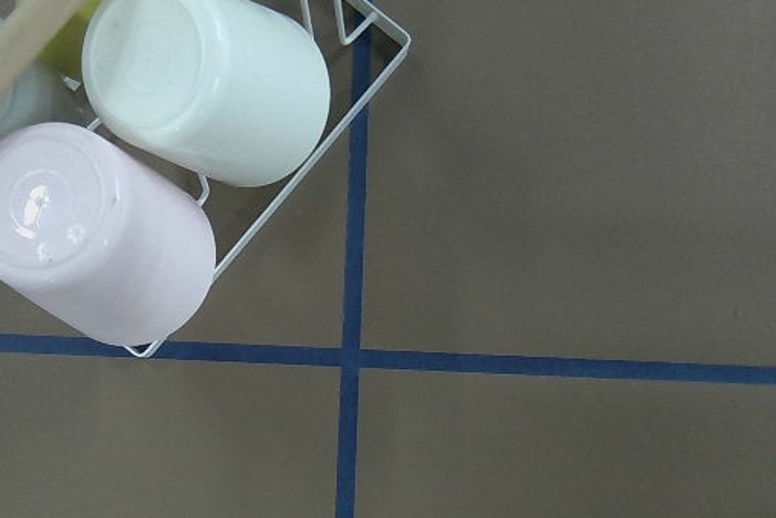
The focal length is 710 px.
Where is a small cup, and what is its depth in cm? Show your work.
Position in the image: (74, 222)
Endpoints: (44, 307), (137, 161)
Size in the image = sqrt((137 - 44)^2 + (307 - 161)^2) = 173 px
Actual size: about 6.0 cm
Depth = focal length * actual size / size in the image = 710 * 6.0 / 173 = 24.6 cm
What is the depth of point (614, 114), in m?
0.391
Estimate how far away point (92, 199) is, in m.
0.230
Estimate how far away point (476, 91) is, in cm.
39.5
